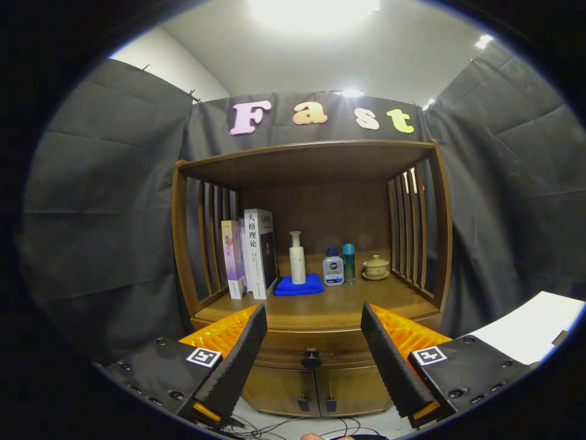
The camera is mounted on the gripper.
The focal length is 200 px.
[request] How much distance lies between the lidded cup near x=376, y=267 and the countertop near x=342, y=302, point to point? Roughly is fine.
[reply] 18 cm.
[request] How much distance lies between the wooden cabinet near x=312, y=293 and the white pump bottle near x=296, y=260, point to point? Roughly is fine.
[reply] 12 cm.
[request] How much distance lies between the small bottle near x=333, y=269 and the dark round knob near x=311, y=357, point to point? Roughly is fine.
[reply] 30 cm.
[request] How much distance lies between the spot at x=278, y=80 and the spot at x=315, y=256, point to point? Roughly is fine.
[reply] 283 cm.
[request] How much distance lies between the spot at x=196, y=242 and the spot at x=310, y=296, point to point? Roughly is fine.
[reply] 68 cm.
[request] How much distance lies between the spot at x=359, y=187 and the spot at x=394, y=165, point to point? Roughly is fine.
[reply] 21 cm.
